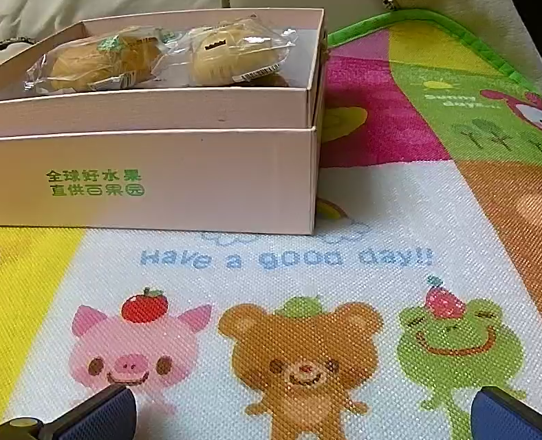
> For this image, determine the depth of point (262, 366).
0.159m
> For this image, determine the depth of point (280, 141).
0.196m
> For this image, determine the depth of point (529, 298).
0.176m
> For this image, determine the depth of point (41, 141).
0.206m
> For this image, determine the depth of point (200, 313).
0.182m
